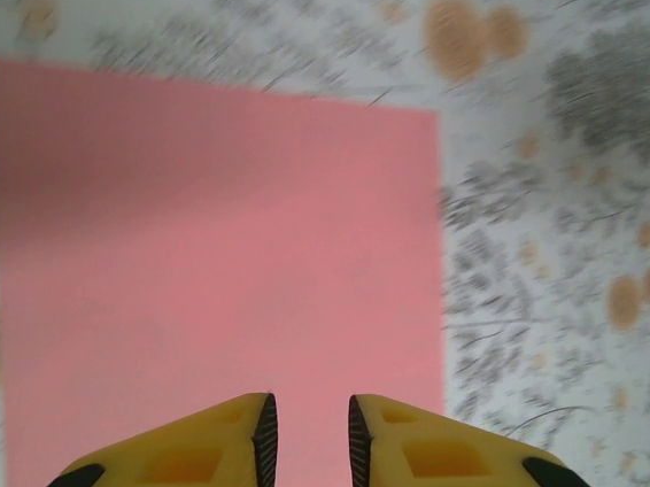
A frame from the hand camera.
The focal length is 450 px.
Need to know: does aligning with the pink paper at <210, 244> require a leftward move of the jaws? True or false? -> true
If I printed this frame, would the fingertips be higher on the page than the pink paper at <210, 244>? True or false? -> false
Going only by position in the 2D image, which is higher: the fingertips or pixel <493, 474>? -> the fingertips
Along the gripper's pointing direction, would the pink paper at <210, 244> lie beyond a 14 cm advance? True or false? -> false
